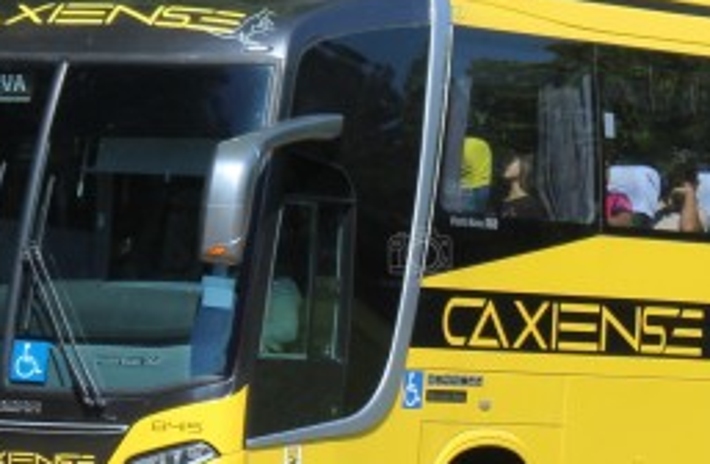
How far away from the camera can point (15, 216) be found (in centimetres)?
1719

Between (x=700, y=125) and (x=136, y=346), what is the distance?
4.40 meters

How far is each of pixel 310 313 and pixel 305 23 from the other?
4.74 feet

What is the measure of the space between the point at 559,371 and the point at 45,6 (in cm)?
351

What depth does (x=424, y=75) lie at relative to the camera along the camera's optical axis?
18010mm

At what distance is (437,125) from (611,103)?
5.20ft

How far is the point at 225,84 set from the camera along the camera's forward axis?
673 inches

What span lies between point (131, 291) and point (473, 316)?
2202 mm

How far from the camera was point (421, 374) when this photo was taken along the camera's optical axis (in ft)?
59.1

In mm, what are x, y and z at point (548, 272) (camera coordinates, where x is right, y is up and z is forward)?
(1044, -216, 18721)

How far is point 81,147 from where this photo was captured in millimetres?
17194

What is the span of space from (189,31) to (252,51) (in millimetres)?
369

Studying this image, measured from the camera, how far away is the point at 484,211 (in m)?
18.3

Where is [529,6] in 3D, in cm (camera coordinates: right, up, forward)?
(95, 123, 1894)

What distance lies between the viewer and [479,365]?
18.4m

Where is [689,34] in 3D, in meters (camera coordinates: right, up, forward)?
(1.93, 1.14, 20.04)

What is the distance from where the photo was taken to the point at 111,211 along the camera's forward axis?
55.9 feet

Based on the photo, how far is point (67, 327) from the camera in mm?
16955
